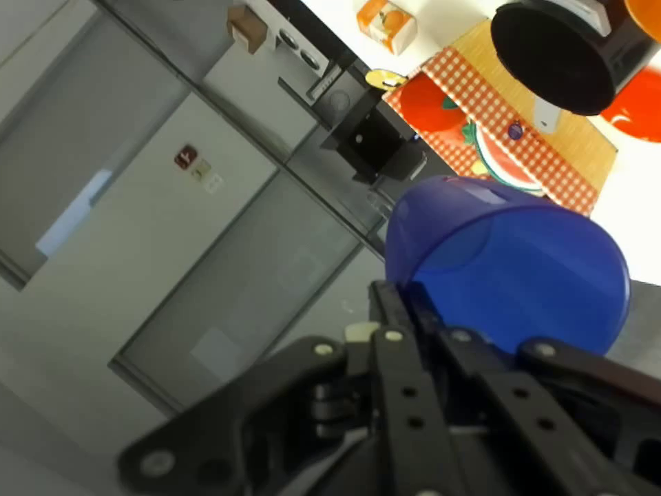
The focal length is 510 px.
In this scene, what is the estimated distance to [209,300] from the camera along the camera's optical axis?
9.748 ft

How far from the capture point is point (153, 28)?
2695 mm

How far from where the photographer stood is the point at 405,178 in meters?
2.324

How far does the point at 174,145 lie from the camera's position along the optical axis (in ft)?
9.261

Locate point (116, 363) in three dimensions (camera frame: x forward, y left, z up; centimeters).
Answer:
(298.5, 129.4, -69.8)

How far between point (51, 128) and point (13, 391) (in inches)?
60.87

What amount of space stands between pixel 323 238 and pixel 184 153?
0.936 meters

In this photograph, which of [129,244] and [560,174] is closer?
[560,174]

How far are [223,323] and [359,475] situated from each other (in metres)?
3.005

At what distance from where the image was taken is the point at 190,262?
114.54 inches

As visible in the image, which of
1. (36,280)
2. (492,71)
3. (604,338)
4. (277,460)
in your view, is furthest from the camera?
(36,280)

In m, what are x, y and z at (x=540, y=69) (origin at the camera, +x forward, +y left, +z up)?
(0.451, -0.181, 0.155)

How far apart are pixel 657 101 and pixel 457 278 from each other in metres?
0.384

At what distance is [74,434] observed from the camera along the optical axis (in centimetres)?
292.9

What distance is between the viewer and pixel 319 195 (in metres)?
2.954

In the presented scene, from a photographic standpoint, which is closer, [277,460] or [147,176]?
[277,460]

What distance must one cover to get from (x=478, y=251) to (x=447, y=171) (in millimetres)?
2450

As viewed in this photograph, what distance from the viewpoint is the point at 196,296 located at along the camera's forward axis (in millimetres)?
2962

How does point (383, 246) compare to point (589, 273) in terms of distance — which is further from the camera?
point (383, 246)

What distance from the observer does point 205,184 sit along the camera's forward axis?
287.0cm

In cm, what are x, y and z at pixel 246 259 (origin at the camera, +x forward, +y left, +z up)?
(296.3, 49.7, -6.7)

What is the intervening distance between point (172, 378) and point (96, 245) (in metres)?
0.910

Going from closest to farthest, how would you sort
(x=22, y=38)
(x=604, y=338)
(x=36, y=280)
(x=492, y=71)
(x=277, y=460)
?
(x=277, y=460) → (x=604, y=338) → (x=492, y=71) → (x=22, y=38) → (x=36, y=280)
